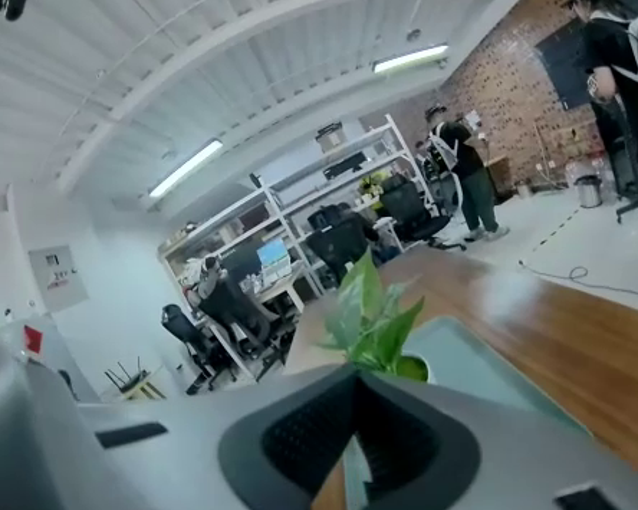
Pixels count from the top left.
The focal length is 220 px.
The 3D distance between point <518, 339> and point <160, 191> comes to 3.69 metres.
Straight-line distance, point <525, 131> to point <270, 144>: 4.14 metres.
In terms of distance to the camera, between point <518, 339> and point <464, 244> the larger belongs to point <464, 244>.
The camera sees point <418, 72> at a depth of 3.10 metres.
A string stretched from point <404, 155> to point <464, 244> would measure 1.51 metres.
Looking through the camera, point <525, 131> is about 2.14 metres away.
